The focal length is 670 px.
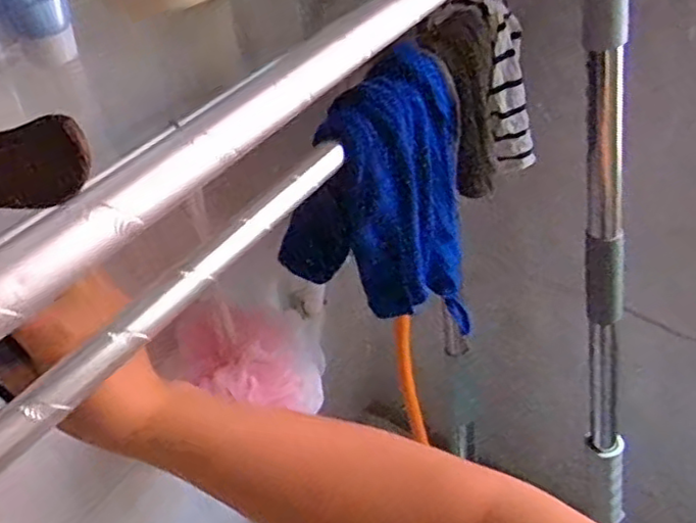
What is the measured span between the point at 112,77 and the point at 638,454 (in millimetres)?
751

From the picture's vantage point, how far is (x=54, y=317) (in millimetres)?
330

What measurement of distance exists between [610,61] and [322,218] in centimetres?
22.1

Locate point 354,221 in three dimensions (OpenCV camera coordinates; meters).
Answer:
(0.004, -0.027, 0.451)

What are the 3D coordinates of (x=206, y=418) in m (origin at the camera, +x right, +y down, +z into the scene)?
(-0.078, 0.087, 0.372)

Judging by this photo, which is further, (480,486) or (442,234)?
(442,234)

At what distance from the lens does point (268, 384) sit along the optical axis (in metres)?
0.494

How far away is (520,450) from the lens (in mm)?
982

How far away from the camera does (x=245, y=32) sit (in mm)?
385

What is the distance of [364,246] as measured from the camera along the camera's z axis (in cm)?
45.8

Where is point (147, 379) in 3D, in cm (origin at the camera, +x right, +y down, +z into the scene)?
(-11.6, 6.8, 38.7)

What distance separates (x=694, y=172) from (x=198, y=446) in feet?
1.915

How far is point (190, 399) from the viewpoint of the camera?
375mm

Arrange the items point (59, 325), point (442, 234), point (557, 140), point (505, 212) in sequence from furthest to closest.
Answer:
point (505, 212)
point (557, 140)
point (442, 234)
point (59, 325)

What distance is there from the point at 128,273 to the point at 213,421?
0.111 meters

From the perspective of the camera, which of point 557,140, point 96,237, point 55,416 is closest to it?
point 96,237

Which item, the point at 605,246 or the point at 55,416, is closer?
the point at 55,416

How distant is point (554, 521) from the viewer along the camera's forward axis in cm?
34.1

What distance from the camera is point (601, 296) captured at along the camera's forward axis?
21.88 inches

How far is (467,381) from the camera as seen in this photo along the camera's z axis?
96.5 cm

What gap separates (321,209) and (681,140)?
0.412 metres

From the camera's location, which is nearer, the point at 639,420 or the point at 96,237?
the point at 96,237

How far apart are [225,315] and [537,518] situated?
271mm
